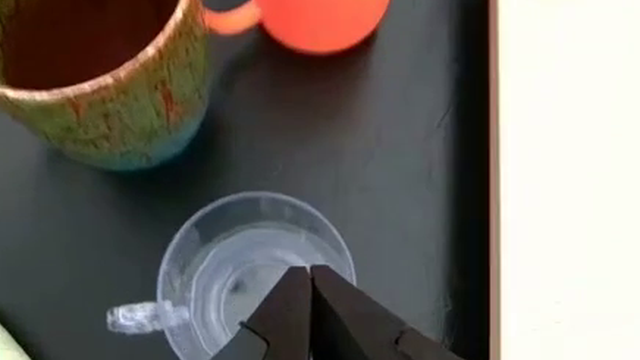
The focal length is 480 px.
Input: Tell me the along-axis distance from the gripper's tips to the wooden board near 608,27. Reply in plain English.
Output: The forward distance from the fingertips along the gripper's pointing direction to the wooden board near 608,27 is 16 centimetres.
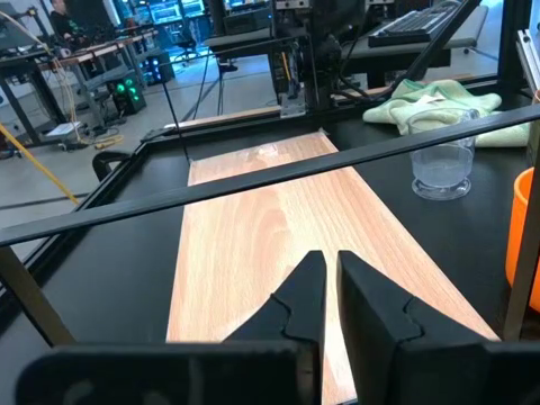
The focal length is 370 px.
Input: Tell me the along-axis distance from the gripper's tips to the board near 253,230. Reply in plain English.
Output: The forward distance from the fingertips along the gripper's pointing direction to the board near 253,230 is 22 centimetres.
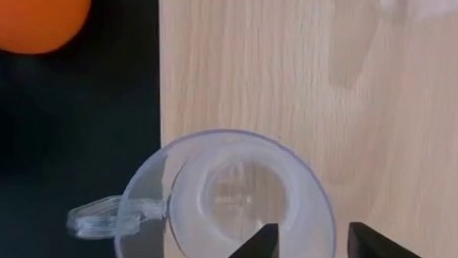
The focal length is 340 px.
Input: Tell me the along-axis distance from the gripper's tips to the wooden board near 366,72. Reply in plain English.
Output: The forward distance from the fingertips along the gripper's pointing direction to the wooden board near 366,72 is 10 centimetres.
